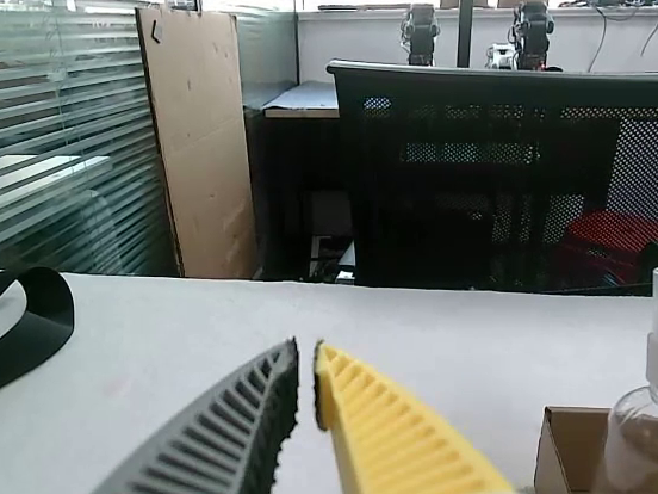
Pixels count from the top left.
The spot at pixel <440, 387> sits 0.362 m from the camera.
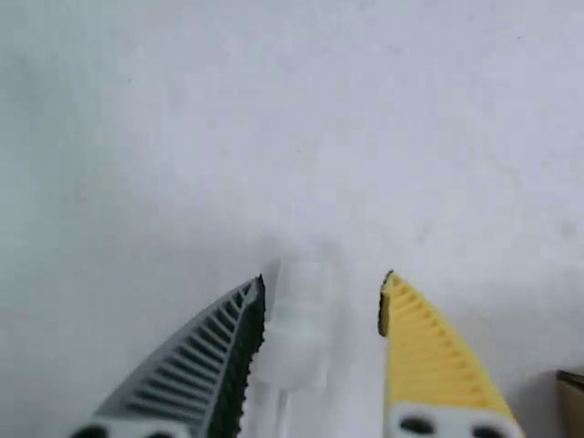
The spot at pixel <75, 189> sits 0.151 m from the camera.
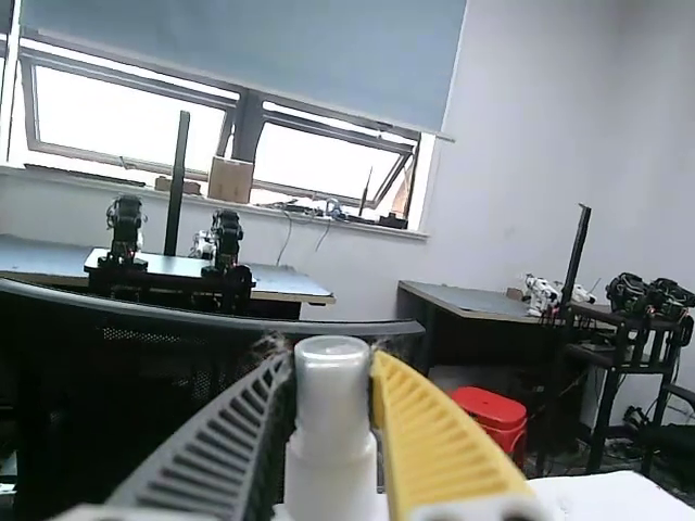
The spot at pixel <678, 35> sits 2.423 m from the camera.
